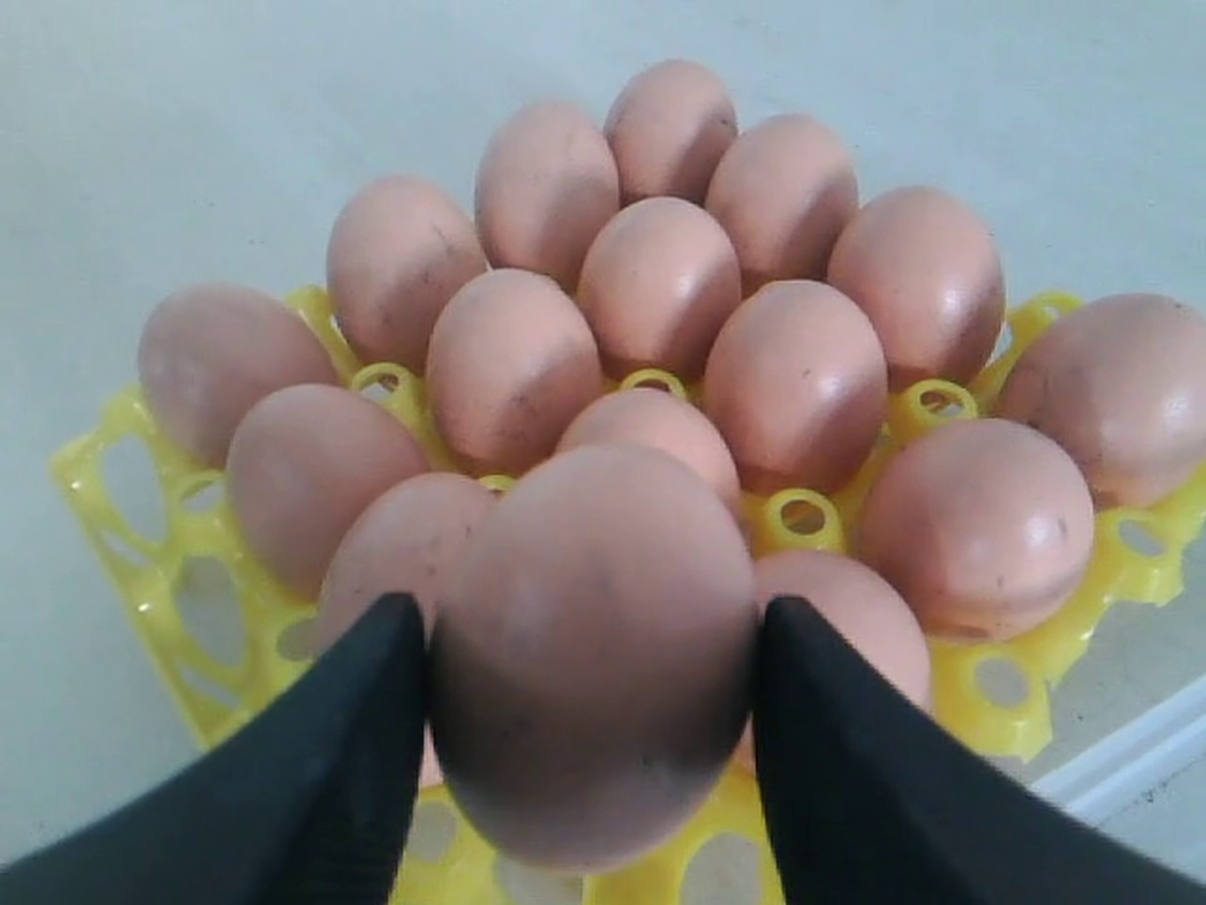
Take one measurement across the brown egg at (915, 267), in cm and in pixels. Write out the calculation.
True span ≈ 4.9 cm
Edge pixels: (874, 198), (977, 370)
Apparent span = sqrt((977 - 874)^2 + (370 - 198)^2) = 200 px
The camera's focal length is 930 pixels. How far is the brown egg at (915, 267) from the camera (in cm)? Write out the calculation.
Distance = focal length * true span / apparent span = 930 * 4.9 / 200 = 22.8 cm
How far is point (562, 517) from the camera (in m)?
0.11
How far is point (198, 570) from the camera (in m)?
0.23
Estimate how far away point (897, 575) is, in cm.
17.8
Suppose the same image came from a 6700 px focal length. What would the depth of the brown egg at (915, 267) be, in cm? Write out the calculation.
Distance = focal length * true span / apparent span = 6700 * 4.9 / 200 = 164.2 cm
